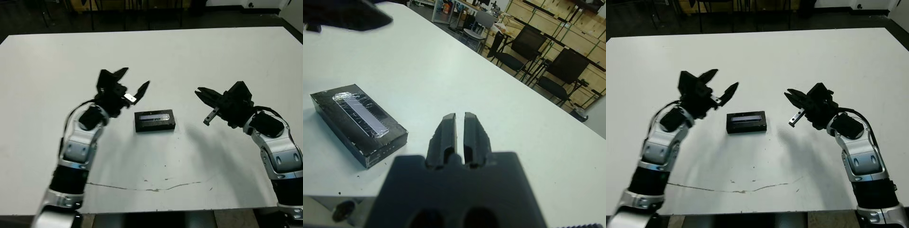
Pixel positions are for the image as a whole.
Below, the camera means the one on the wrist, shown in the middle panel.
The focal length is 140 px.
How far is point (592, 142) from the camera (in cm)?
42.2
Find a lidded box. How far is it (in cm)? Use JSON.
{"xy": [360, 124], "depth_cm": 16.7}
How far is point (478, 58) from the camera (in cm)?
58.5
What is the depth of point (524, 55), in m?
2.352
